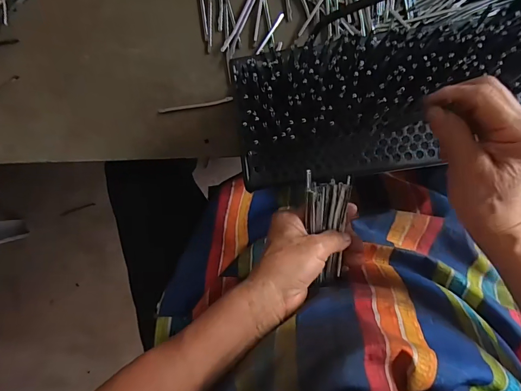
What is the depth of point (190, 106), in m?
0.468
